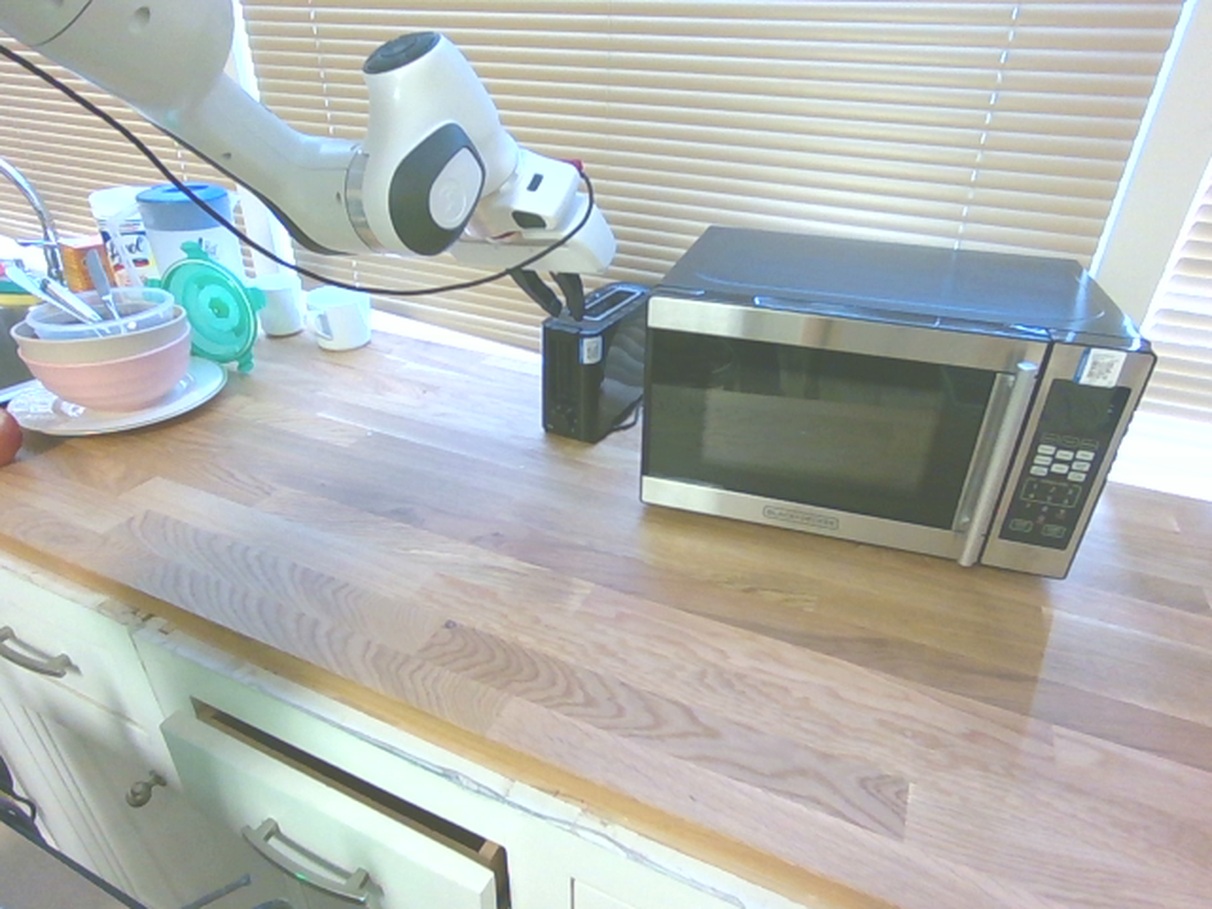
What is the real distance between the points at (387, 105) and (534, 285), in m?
0.281
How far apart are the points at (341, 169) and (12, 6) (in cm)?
24.1
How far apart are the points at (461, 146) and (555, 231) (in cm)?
12.7
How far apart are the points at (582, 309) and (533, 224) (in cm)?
17.1
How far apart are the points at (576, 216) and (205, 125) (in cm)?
30.6
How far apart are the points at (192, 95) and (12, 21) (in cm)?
8.7
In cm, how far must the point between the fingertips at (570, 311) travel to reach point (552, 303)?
2.4
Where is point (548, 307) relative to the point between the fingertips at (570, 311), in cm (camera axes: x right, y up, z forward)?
-2.6, 0.2, -1.2
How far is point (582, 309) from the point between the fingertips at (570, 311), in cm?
3.2
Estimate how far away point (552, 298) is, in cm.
86.7
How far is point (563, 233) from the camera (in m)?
0.697
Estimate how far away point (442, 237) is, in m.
0.609
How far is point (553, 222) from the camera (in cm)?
67.6
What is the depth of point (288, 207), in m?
0.629
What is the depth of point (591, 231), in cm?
70.7
